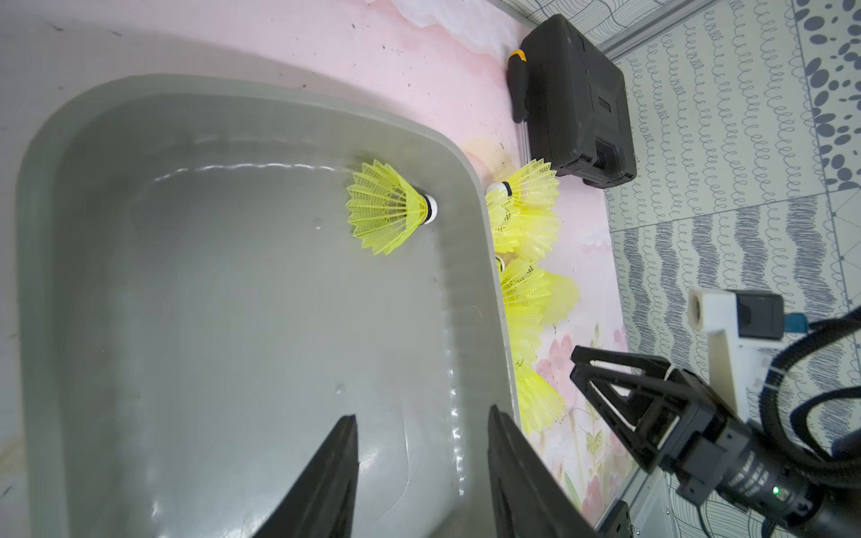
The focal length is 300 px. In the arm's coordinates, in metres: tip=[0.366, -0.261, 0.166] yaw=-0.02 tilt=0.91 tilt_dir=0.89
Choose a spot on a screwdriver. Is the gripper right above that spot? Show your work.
Screwdriver: at (517, 88)
Spot straight below the gripper: (293, 376)
Gap right in the picture ≈ 0.251 m
Gap up in the picture ≈ 0.322 m
Picture right, in the arm's axes = (cos(yaw), sin(yaw)) = (cos(-0.02), sin(-0.02)) = (1.000, -0.020)
Picture up, in the arm's axes = (-sin(yaw), cos(yaw)) = (0.020, 1.000)
Move = gap right · picture right + gap up · picture up = 0.251 · (1.000, -0.020) + 0.322 · (0.020, 1.000) = (0.257, 0.317) m
New position = tip + move = (0.366, -0.261) + (0.257, 0.317) = (0.623, 0.056) m
Length of the move = √(0.257² + 0.317²) = 0.408 m
Lined up (within 0.02 m)? 0.408 ≥ 0.02, so no
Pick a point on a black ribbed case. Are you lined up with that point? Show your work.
Black ribbed case: at (577, 93)
Spot straight below the gripper: (293, 376)
Gap right in the picture ≈ 0.311 m
Gap up in the picture ≈ 0.315 m
Picture right, in the arm's axes = (cos(yaw), sin(yaw)) = (cos(-0.02), sin(-0.02)) = (1.000, -0.020)
Picture up, in the arm's axes = (-sin(yaw), cos(yaw)) = (0.020, 1.000)
Move = gap right · picture right + gap up · picture up = 0.311 · (1.000, -0.020) + 0.315 · (0.020, 1.000) = (0.317, 0.309) m
New position = tip + move = (0.366, -0.261) + (0.317, 0.309) = (0.683, 0.048) m
Length of the move = √(0.317² + 0.309²) = 0.443 m
Lined up (within 0.02 m)? 0.443 ≥ 0.02, so no
